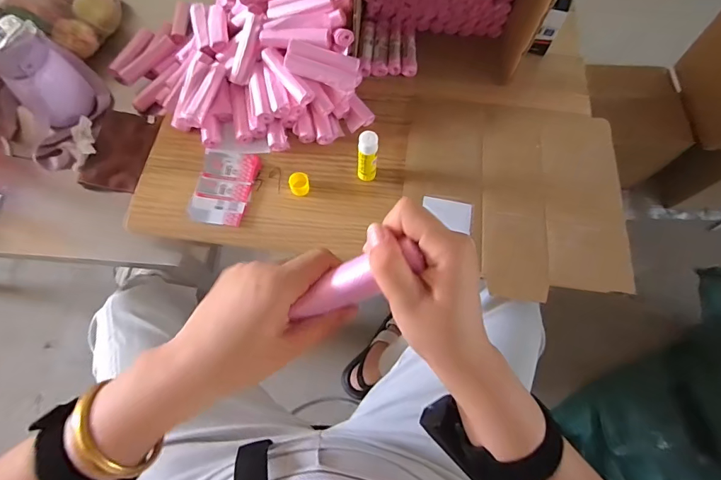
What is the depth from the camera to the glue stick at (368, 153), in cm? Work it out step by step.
Opposite edges: (368, 130), (367, 182)
Real size across the line of sight ~ 8.2 cm
Size in pixels = sqrt((368 - 367)**2 + (182 - 130)**2) = 52 px
Focal length ~ 410 px
Depth = focal length * real size / size in pixels = 410 * 8.2 / 52 = 64.7 cm
